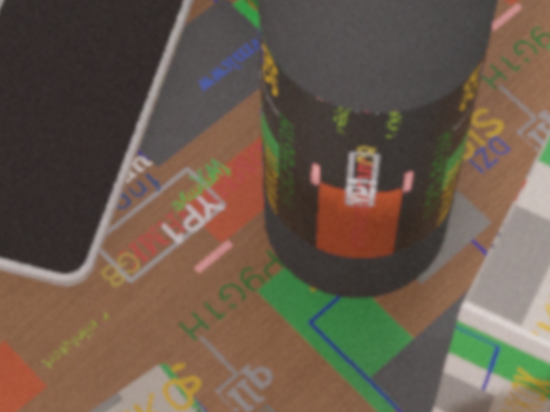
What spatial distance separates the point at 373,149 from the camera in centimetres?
51.5

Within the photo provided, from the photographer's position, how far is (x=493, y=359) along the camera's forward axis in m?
0.44

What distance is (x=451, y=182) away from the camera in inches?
22.56

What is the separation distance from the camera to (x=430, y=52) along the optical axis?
46.6cm

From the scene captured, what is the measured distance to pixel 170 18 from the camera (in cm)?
67.7

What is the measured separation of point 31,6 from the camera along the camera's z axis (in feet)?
2.23
